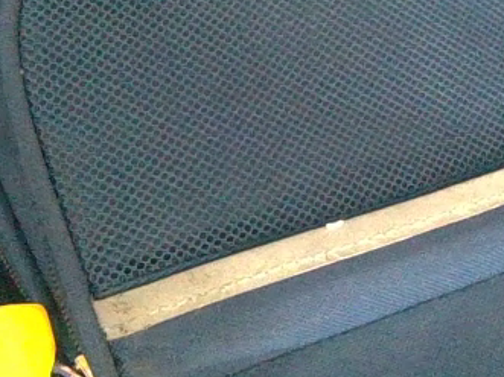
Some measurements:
gripper approach offset of the bag at (299, 125) (millimeters):
71
